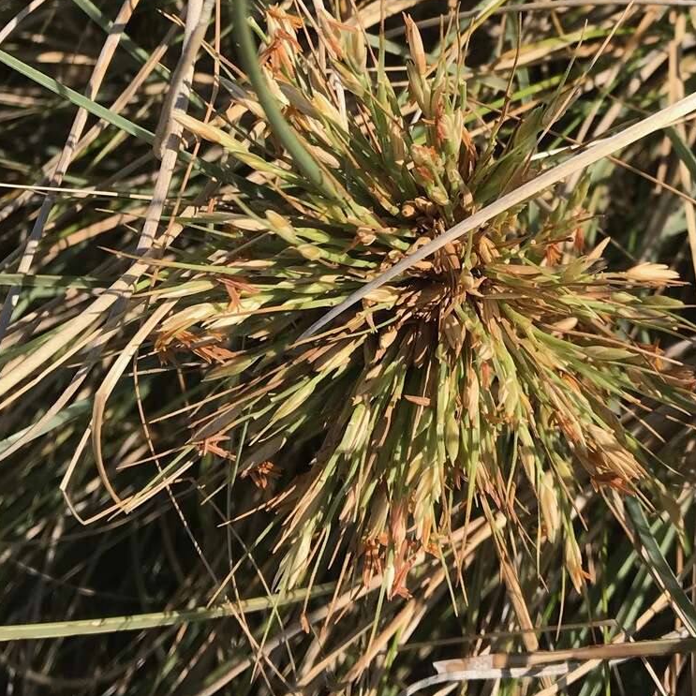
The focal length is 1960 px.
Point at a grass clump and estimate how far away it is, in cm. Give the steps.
Position in the image: (423, 347)
Opposite edges: (269, 36), (573, 576)
Size in pixels = √((573 − 269)² + (576 − 36)²) = 620 px
Actual size ≈ 13.0 cm
Distance from the camera = focal length × actual size ÷ size in pixels = 1960 × 13.0 ÷ 620 = 41.1 cm
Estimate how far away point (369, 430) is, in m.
0.403
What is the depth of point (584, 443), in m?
0.414
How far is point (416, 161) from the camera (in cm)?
40.3
